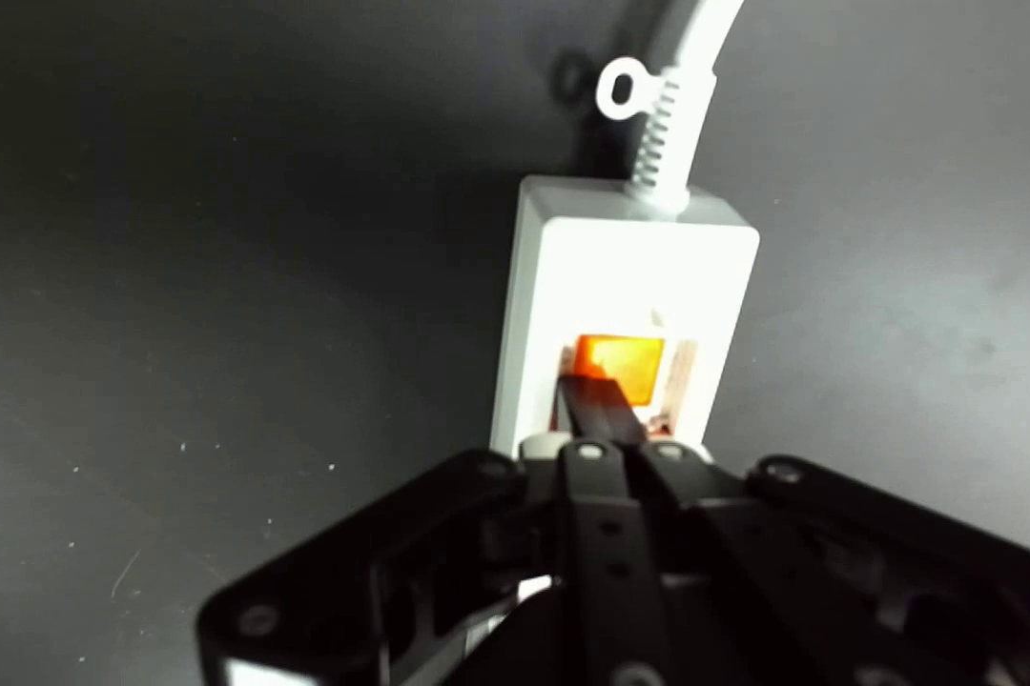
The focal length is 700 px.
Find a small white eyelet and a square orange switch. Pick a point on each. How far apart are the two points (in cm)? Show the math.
Small white eyelet: pixel (638, 92), depth ≈ 16.7 cm
Square orange switch: pixel (629, 367), depth ≈ 17.0 cm
Offset in the image plane ≈ 6.6 cm
Depth offset = 17.0 − 16.7 = 0.3 cm
Straight-line distance = √(offset in the image plane² + depth offset²) = √(6.6² + 0.3²) = 6.6 cm
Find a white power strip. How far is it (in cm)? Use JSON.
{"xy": [643, 277], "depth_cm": 16.1}
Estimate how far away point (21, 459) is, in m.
0.217
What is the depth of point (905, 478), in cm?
24.2
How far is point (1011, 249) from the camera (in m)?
0.202
